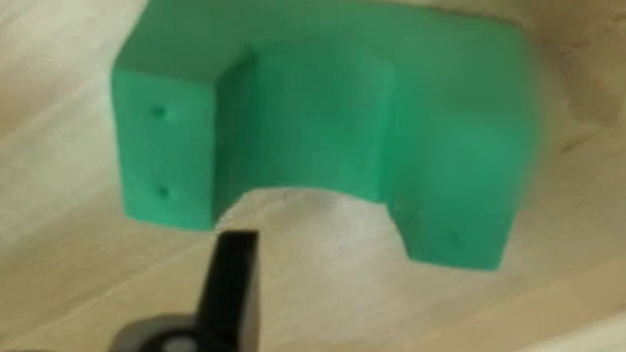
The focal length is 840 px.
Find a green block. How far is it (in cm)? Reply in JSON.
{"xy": [327, 111], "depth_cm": 16.5}
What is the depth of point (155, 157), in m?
0.16
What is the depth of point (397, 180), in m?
0.17
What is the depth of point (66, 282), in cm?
23.8
